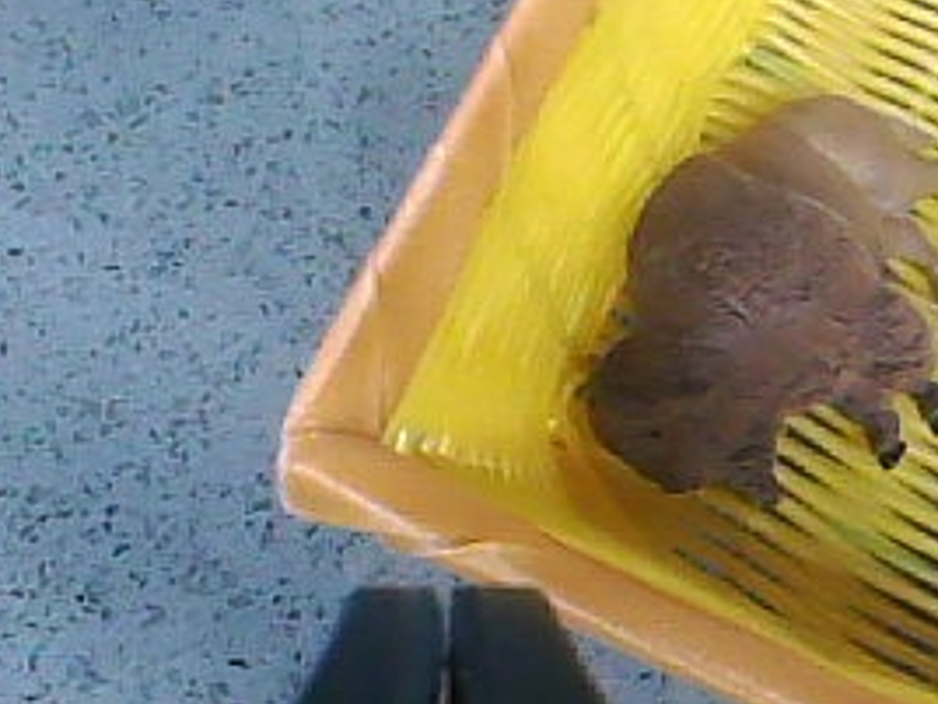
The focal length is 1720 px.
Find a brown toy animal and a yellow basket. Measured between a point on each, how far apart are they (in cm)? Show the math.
Brown toy animal: at (771, 313), depth ~ 28.7 cm
Yellow basket: at (561, 190), depth ~ 28.2 cm
Gap across the image ~ 4.1 cm
Depth gap = 28.7 - 28.2 = 0.5 cm
Total distance = sqrt(gap across the image**2 + depth gap**2) = sqrt(4.1**2 + 0.5**2) = 4.1 cm
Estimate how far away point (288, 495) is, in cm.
23.4
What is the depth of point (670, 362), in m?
0.290
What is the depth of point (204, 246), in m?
0.335
